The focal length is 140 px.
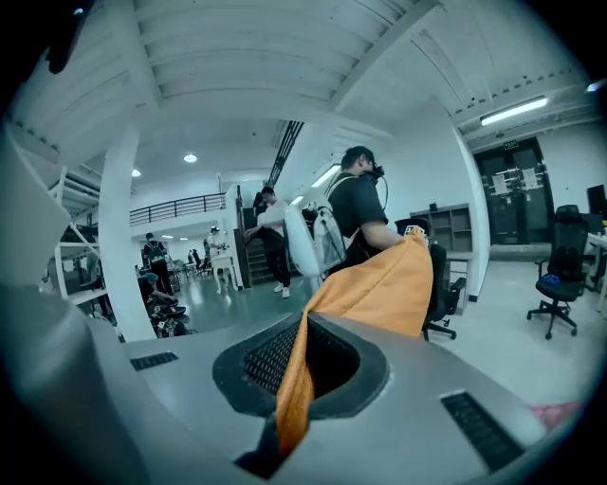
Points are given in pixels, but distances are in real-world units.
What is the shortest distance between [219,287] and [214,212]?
14.484 feet

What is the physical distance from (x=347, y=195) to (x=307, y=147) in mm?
2219

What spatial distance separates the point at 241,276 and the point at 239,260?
32.8cm

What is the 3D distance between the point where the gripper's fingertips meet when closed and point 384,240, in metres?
0.60

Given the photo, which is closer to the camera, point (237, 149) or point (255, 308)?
point (255, 308)

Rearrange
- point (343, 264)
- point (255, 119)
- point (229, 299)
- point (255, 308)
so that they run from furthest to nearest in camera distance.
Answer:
point (255, 119) → point (229, 299) → point (255, 308) → point (343, 264)

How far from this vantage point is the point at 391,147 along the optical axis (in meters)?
1.98

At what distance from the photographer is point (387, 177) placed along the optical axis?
7.257 ft

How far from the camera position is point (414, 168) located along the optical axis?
1715 mm

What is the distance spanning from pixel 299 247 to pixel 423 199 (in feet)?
7.06

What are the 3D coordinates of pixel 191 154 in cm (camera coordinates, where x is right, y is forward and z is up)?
(-484.6, 468.6, 378.6)

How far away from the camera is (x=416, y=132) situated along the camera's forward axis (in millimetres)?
1499

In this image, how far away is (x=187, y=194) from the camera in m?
5.39

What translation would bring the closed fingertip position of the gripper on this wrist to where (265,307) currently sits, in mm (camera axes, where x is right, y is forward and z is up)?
(-535, 1794, -875)

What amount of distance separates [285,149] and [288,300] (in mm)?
3821

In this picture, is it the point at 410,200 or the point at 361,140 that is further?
the point at 361,140

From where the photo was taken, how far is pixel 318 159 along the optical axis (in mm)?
2925

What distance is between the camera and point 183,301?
2181 mm

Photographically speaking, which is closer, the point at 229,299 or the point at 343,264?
the point at 343,264

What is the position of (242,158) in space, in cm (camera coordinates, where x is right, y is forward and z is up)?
(-290.8, 598.6, 399.9)

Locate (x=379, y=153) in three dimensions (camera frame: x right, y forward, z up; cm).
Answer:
(141.5, 222.2, 163.6)

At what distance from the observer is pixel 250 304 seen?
2.04 metres

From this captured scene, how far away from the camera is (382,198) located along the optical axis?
239.4 cm

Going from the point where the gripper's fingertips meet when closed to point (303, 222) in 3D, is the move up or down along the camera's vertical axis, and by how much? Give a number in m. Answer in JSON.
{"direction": "up", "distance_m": 0.151}

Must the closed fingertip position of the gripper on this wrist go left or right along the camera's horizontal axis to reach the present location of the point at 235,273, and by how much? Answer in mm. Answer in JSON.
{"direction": "left", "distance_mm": 1373}

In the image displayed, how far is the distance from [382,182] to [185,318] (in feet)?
12.71

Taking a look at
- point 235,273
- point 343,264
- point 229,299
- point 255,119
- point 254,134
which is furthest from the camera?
point 254,134
